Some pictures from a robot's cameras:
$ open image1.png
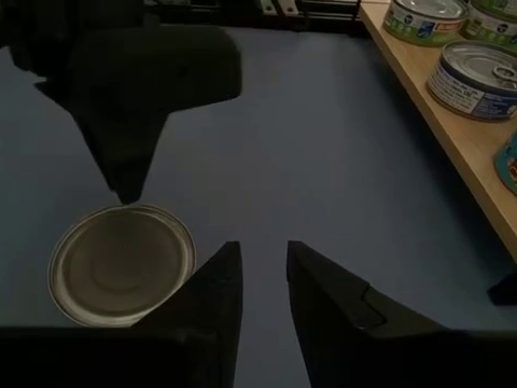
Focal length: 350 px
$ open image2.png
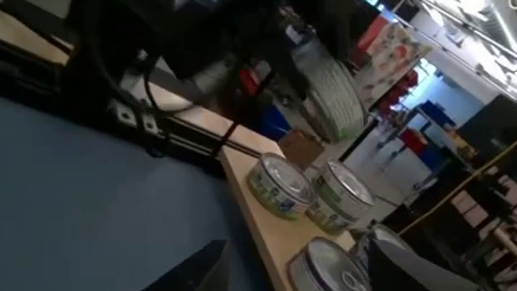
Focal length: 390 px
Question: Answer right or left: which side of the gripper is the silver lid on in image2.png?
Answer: right

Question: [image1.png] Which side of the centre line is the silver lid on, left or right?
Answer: left

